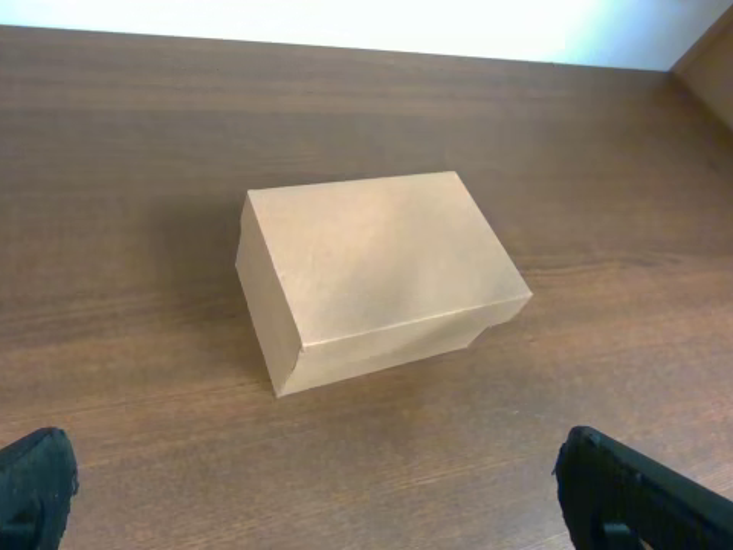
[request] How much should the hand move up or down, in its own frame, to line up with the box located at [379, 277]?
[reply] Down by 88mm
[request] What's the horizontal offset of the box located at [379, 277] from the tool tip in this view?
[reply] Right by 42mm
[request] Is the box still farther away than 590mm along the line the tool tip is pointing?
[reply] No
